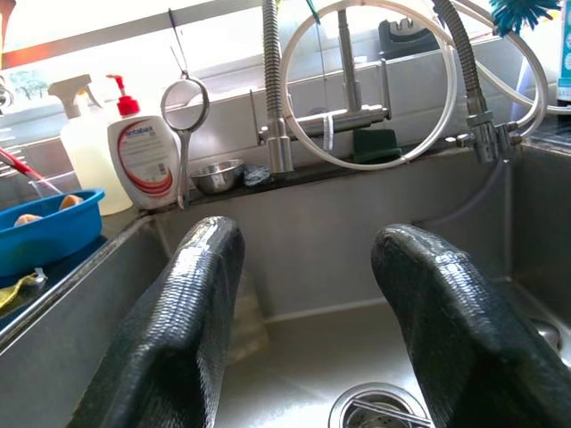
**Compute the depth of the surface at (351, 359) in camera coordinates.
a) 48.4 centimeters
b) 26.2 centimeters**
a)

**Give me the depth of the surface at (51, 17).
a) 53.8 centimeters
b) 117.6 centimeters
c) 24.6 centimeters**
a)

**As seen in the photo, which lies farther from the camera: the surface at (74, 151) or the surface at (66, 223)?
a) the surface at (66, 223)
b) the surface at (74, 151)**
b)

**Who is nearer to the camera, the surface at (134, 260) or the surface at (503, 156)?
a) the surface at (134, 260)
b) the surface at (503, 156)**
b)

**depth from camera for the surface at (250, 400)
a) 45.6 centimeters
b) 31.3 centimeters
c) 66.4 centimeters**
a)

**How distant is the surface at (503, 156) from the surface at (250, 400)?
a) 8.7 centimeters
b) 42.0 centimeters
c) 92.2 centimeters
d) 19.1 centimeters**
b)

